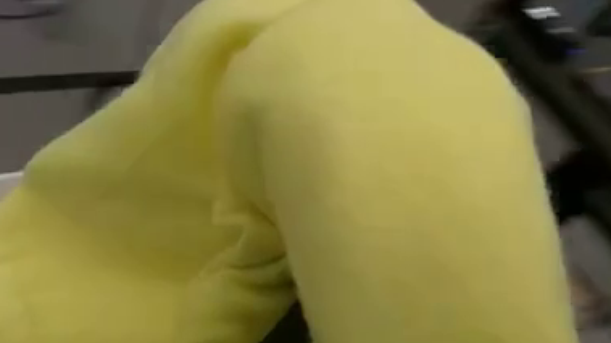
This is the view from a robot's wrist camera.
The distance from the camera to the spot at pixel (574, 12) minus the distance to the spot at pixel (331, 148) comes out to 934 millimeters.
Relative to the camera, the yellow cloth at (294, 192) sits at a depth of 80 millimeters.
The spot at pixel (395, 329) sits 66 millimeters from the camera.
